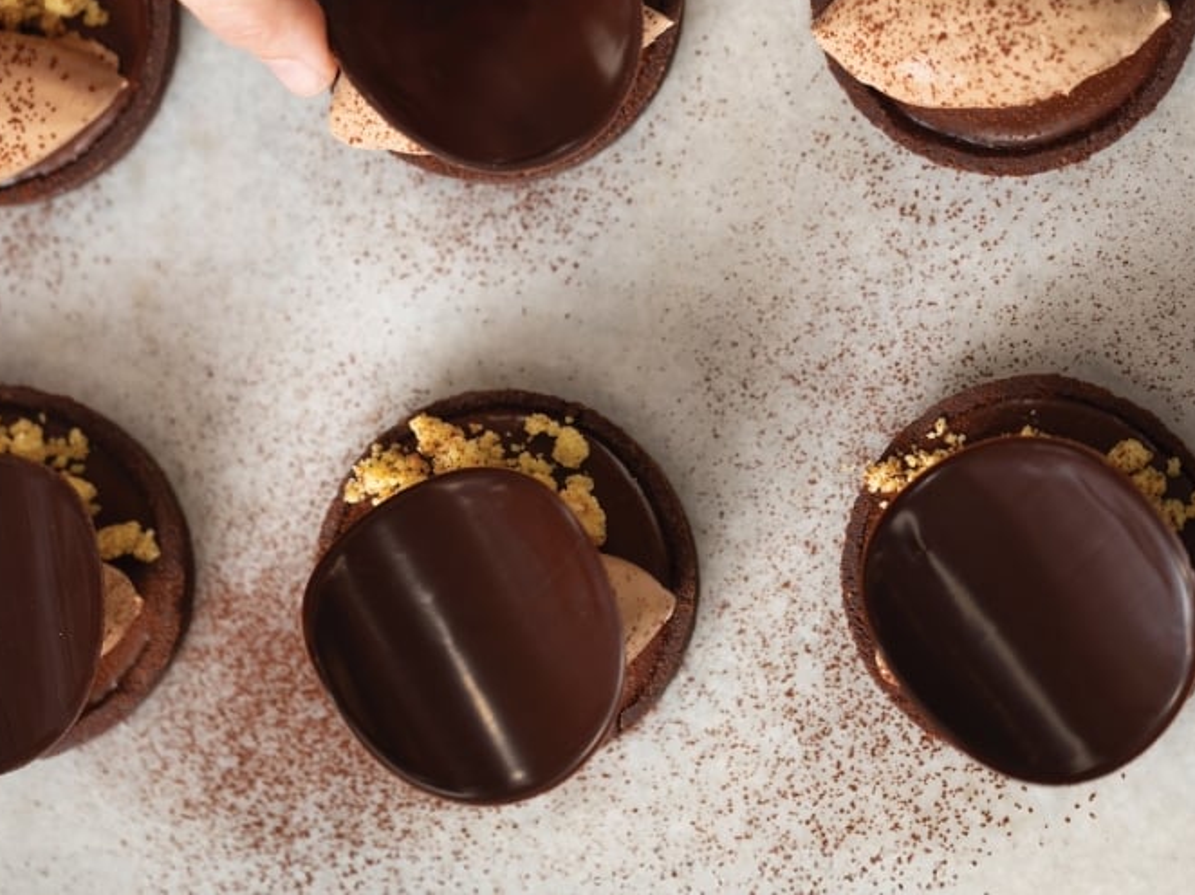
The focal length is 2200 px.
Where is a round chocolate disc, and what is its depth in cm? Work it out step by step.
Position in the image: (1037, 607)
Edges: (919, 477), (1152, 740)
Apparent size = √((1152 - 919)² + (740 - 477)²) = 351 px
True size ≈ 7.2 cm
Depth = focal length × true size / apparent size = 2200 × 7.2 / 351 = 45.1 cm
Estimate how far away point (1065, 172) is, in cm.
49.4
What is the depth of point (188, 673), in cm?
51.8
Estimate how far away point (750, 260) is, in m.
0.504
